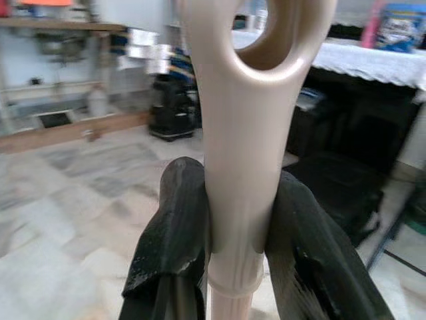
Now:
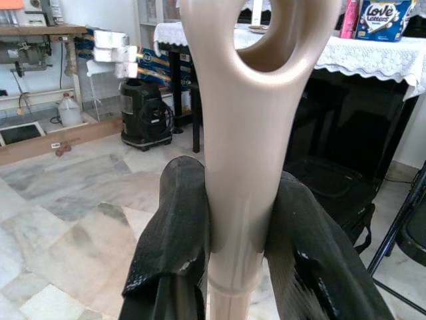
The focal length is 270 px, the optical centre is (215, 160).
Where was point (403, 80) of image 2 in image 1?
[417, 86]
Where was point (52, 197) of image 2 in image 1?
[91, 176]
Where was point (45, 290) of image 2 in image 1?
[99, 250]
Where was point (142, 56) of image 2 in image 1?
[174, 54]
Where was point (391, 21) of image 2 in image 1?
[409, 36]
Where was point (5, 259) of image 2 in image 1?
[59, 224]
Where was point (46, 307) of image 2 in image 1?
[101, 264]
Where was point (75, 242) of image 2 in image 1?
[118, 214]
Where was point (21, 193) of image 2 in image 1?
[62, 172]
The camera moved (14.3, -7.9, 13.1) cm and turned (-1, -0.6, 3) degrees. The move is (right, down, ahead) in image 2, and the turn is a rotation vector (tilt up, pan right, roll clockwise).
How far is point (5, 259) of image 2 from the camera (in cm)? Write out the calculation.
Match in image 1: (59, 224)
Lens distortion: small
With the camera's turn undone = (59, 224) rotated by (1, 0.6, -3) degrees = (67, 227)
Disparity in x = 67 - 5 = 62 px
Pixels from centre = 67 - 215 = -148 px
Depth = (focal length · move right - pixels from centre · move ahead) / disparity = (270 · 14.3 - (-148) · 13.1) / 62 = (3861 - (-1938.8)) / 62 = 5799.8 / 62 = 93.5 cm
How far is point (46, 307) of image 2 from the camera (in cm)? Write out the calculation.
Match in image 1: (101, 264)
Lens distortion: small
With the camera's turn undone = (101, 264) rotated by (1, 0.6, -3) degrees = (110, 264)
Disparity in x = 110 - 46 = 64 px
Pixels from centre = 110 - 215 = -105 px
Depth = (focal length · move right - pixels from centre · move ahead) / disparity = (270 · 14.3 - (-105) · 13.1) / 64 = (3861 - (-1375.5)) / 64 = 5236.5 / 64 = 81.8 cm
